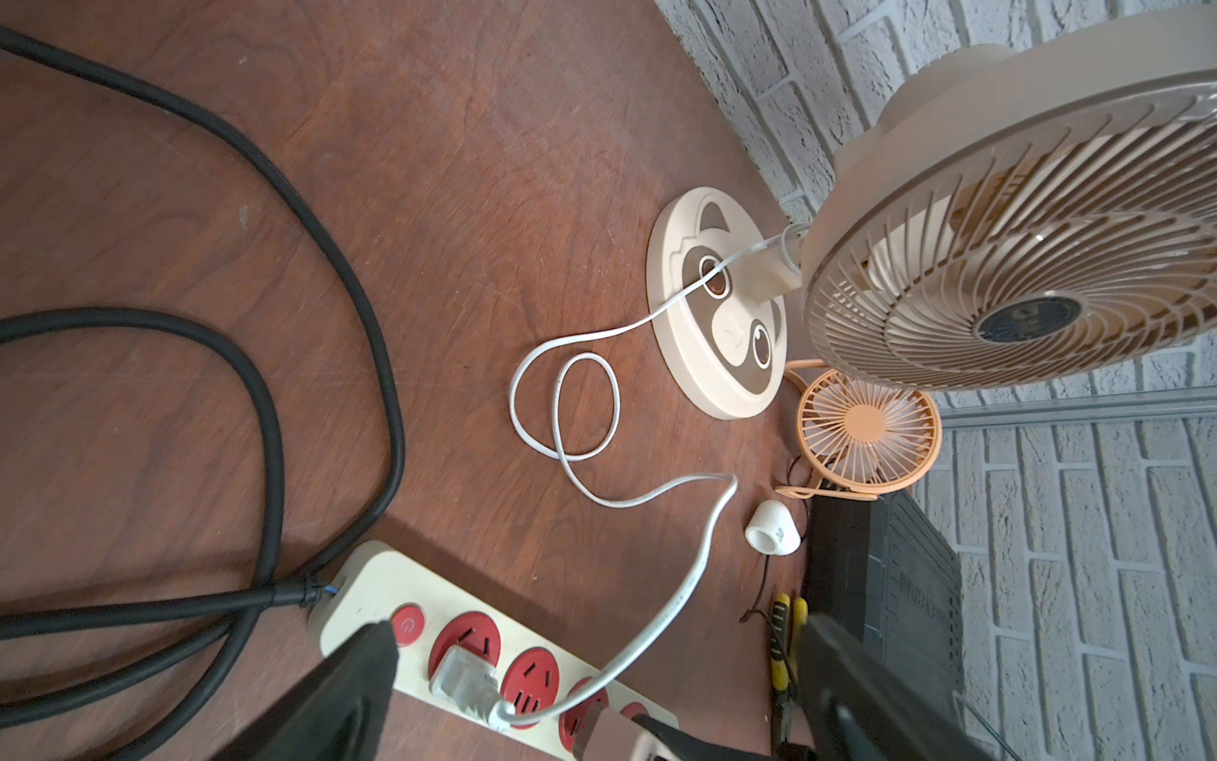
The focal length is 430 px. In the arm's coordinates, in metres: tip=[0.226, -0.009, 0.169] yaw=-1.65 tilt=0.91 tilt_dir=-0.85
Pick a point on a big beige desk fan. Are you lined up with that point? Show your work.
Big beige desk fan: at (1015, 277)
Spot straight below the gripper: (386, 533)
Offset right in the image: about 0.247 m
Offset up in the image: about 0.124 m
Image right, in the arm's axes = (cos(yaw), sin(yaw)) = (cos(-1.65), sin(-1.65)) = (-0.079, -0.997)
Image up, in the arm's axes = (-sin(yaw), cos(yaw)) = (0.997, -0.079)
Move = offset right * image right + offset up * image up = 0.247 * (-0.079, -0.997) + 0.124 * (0.997, -0.079) = (0.104, -0.256) m
Goal = tip + move = (0.226, -0.009) + (0.104, -0.256) = (0.330, -0.265) m
Distance to move = sqrt(0.104^2 + (-0.256)^2) = 0.276 m
Lined up (within 0.02 m)? 0.276 >= 0.02, so no
